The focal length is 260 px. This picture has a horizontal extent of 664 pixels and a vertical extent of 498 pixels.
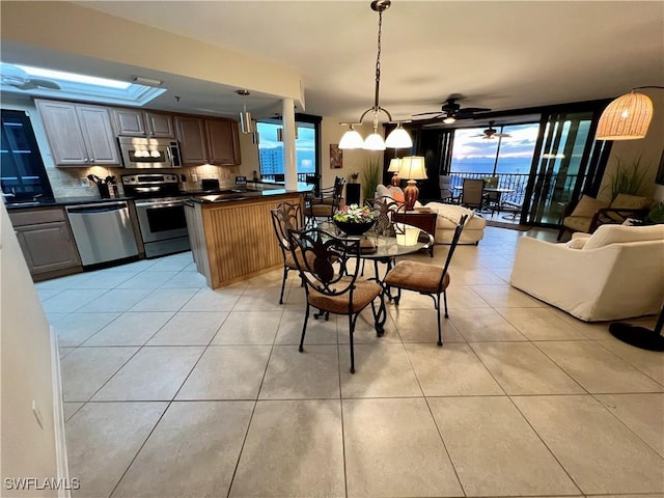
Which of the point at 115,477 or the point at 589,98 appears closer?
the point at 115,477

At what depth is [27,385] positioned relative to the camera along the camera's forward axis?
42.9 inches

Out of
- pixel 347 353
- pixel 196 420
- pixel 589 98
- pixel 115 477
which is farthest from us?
pixel 589 98

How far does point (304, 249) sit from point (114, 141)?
3798 millimetres

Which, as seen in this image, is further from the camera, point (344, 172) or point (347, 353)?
point (344, 172)

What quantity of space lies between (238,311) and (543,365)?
2.49m

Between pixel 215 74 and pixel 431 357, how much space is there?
127 inches

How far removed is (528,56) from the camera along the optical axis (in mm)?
2863

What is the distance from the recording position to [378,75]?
212 cm

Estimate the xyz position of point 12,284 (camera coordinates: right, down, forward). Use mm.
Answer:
(-1567, 176, 1286)

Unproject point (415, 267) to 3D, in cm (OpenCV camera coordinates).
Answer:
(74, 16, 234)

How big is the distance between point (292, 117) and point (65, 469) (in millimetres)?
3540

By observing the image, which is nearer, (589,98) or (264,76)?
(264,76)

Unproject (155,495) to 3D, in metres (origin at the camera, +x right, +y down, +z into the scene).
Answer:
(-0.76, 1.06, 1.12)

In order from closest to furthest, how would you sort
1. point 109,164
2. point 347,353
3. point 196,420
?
point 196,420 → point 347,353 → point 109,164

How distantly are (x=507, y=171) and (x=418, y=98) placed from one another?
566 centimetres

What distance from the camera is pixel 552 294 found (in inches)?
100

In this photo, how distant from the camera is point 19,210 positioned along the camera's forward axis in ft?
9.51

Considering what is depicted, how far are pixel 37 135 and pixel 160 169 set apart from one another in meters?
1.33

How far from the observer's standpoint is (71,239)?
328cm

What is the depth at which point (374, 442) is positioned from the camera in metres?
1.33

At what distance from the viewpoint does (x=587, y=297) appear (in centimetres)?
226

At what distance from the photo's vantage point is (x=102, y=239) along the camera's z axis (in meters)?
3.47
